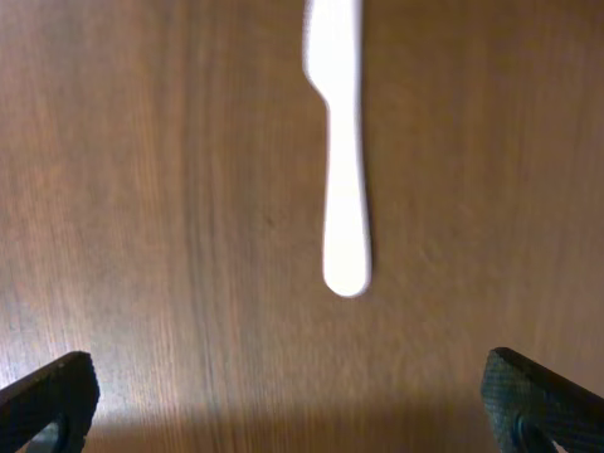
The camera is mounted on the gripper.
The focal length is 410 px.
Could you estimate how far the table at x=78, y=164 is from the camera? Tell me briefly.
I'd estimate 19 centimetres.
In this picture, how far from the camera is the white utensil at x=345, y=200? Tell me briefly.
About 20 centimetres.
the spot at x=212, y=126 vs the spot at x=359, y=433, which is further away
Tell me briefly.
The spot at x=359, y=433 lies farther out.
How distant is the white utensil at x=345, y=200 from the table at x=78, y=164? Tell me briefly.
Around 13 centimetres, point to point.
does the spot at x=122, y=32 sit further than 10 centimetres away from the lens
Yes.
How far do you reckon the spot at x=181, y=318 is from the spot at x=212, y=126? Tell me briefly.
Best guess: 10 centimetres.
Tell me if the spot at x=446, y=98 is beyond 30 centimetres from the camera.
No.
